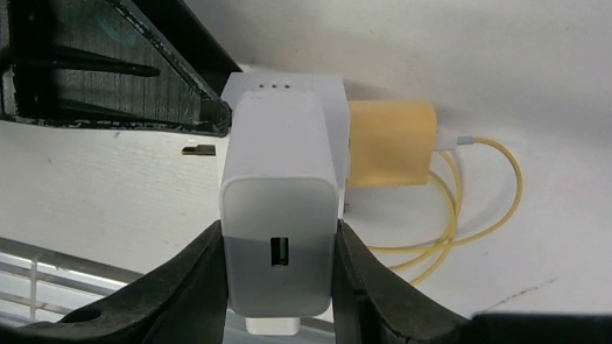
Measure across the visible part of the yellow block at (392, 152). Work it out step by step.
True size ≈ 4.4 cm
Edge pixels: (392, 100), (392, 185)
Apparent size = 185 - 100 = 85 px
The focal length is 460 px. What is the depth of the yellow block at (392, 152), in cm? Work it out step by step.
Distance = focal length * true size / apparent size = 460 * 4.4 / 85 = 23.8 cm
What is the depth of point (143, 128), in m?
0.18
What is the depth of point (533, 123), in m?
0.29
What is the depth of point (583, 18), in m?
0.27
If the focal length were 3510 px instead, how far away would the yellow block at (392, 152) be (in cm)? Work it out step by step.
Distance = focal length * true size / apparent size = 3510 * 4.4 / 85 = 181.7 cm
